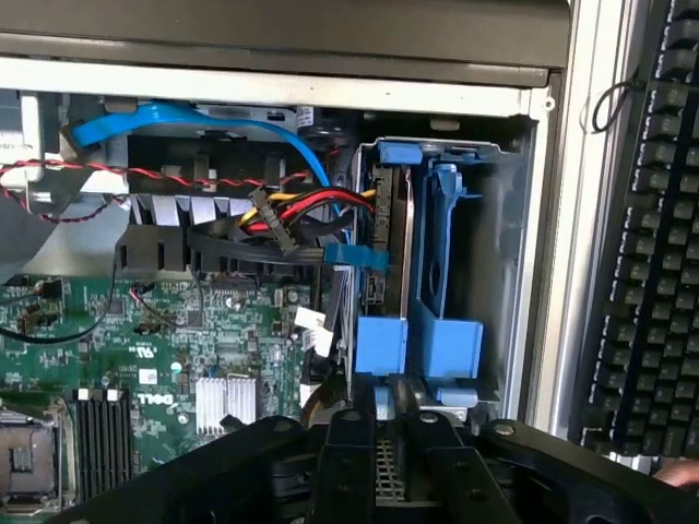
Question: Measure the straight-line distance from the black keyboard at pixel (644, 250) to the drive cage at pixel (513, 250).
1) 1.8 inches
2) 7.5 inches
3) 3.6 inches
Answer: 2)

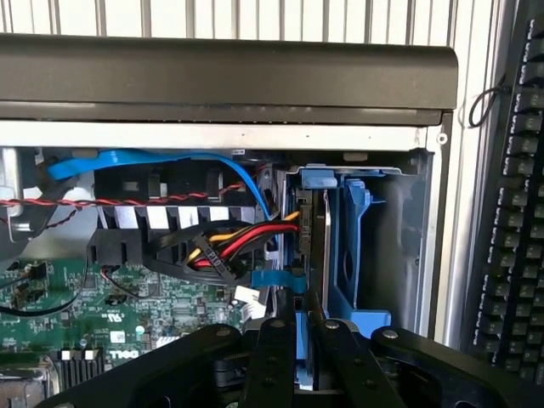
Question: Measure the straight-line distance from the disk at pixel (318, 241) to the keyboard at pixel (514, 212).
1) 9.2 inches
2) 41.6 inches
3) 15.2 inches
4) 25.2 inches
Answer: 1)

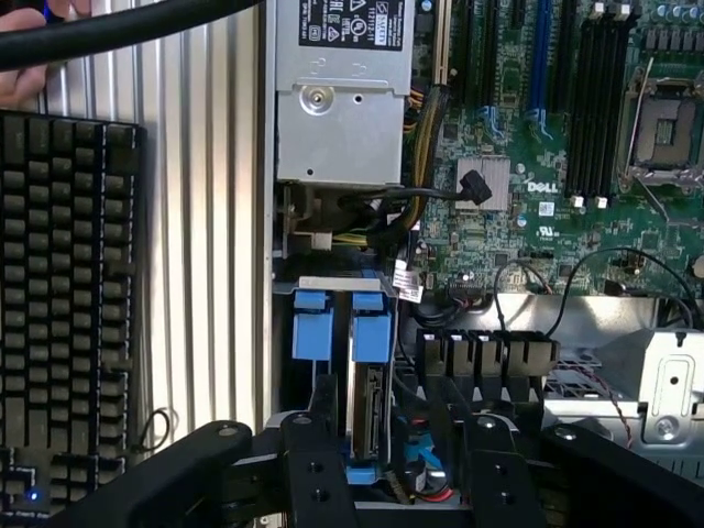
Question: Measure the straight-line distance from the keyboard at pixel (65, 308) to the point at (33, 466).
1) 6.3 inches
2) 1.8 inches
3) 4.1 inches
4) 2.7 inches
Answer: 1)

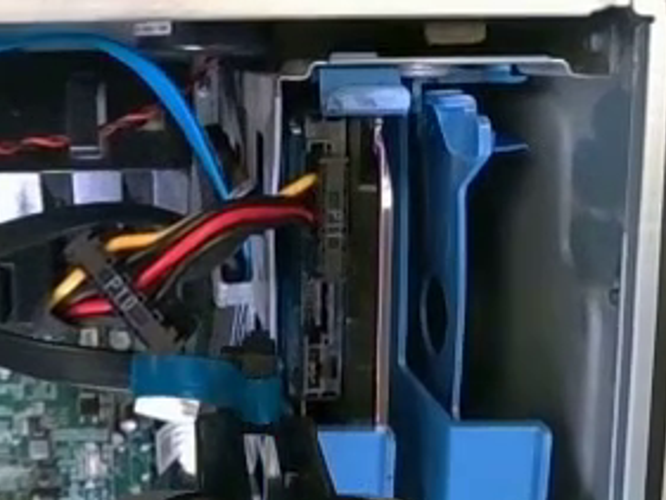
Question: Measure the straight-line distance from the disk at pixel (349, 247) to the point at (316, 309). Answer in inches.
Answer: 0.6 inches

